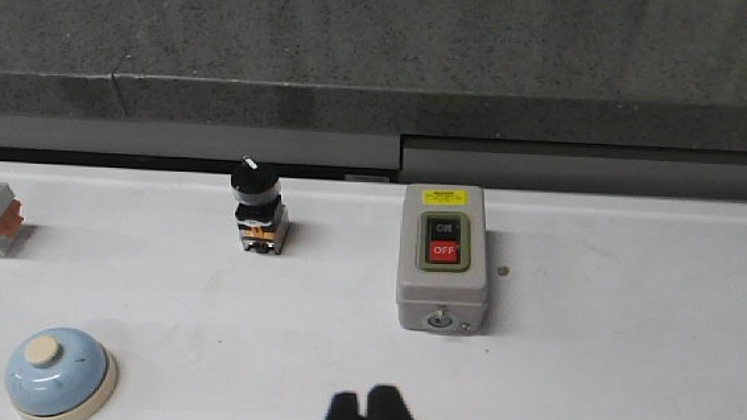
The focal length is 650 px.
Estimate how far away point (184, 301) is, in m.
0.47
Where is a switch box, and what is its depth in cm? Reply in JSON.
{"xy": [441, 276], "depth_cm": 41.8}
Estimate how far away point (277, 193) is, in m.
0.47
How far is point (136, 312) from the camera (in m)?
0.47
